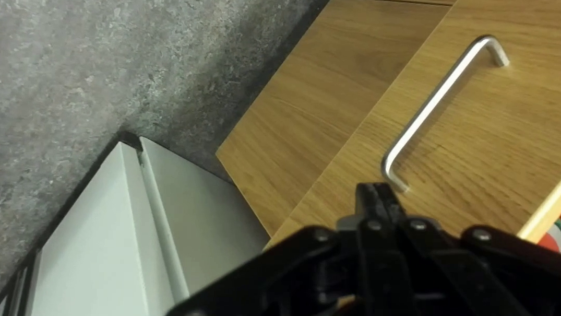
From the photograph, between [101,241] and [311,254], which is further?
[101,241]

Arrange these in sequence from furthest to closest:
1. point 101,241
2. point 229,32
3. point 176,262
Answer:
point 229,32 > point 101,241 > point 176,262

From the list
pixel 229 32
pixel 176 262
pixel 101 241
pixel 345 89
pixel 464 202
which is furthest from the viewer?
pixel 229 32

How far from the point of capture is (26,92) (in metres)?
0.795

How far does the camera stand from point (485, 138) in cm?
21.9

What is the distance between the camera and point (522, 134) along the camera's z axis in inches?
8.03

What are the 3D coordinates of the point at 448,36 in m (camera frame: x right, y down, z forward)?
(0.124, -0.089, 0.276)

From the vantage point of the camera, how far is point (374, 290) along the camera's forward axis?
0.088m

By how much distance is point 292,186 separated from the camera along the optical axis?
2.135ft

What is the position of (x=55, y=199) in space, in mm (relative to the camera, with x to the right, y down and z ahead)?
(-501, 93, 883)

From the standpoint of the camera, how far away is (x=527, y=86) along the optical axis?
0.214 m

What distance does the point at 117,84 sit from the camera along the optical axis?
0.850m

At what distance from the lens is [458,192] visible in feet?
0.709

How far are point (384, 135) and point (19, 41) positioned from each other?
78.1 cm

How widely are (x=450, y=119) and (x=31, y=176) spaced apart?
2.904ft

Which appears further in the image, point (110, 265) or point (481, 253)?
point (110, 265)

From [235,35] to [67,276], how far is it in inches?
23.80

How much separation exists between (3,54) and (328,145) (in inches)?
25.36

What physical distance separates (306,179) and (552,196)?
460 mm

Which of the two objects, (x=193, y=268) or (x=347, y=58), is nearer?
(x=193, y=268)

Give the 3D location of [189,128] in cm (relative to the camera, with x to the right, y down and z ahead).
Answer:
(-22.1, -7.1, 94.7)

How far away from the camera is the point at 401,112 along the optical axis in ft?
0.904

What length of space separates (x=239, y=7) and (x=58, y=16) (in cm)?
36.5
